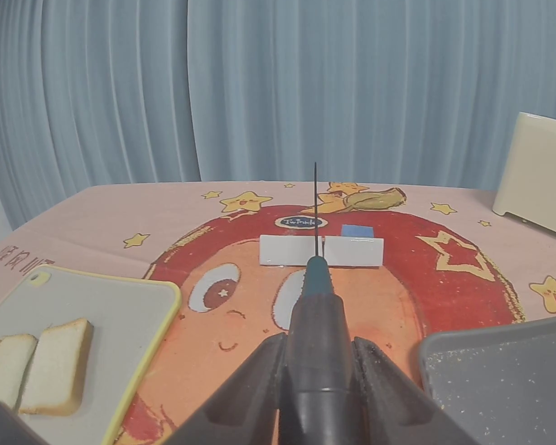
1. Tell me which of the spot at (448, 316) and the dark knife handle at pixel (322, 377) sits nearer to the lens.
dark knife handle at pixel (322, 377)
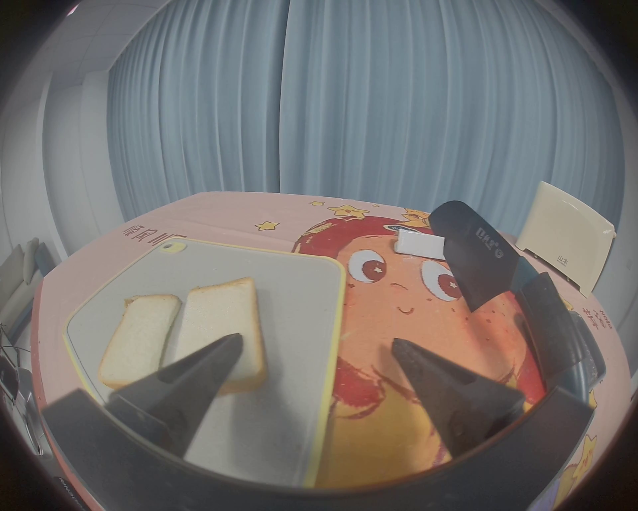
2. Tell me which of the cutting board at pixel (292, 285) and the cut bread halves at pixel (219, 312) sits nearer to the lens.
cut bread halves
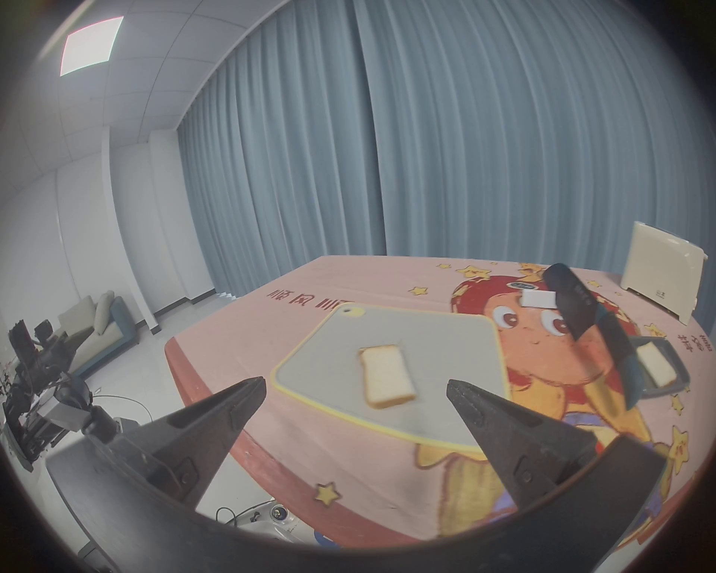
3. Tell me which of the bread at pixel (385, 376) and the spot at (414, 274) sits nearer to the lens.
bread at pixel (385, 376)
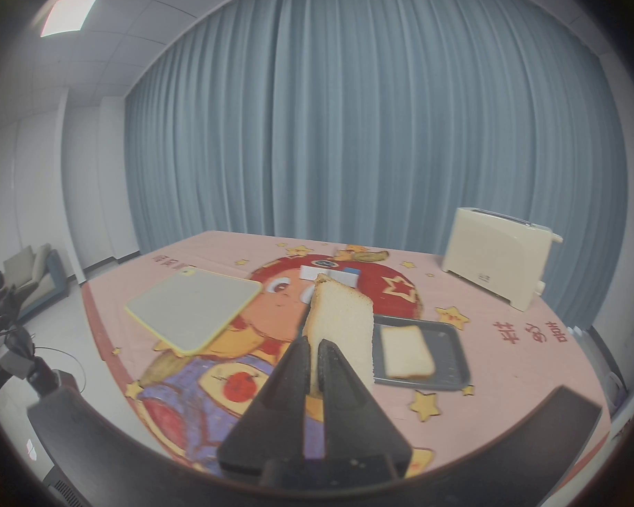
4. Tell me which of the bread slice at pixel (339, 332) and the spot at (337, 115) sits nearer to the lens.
bread slice at pixel (339, 332)
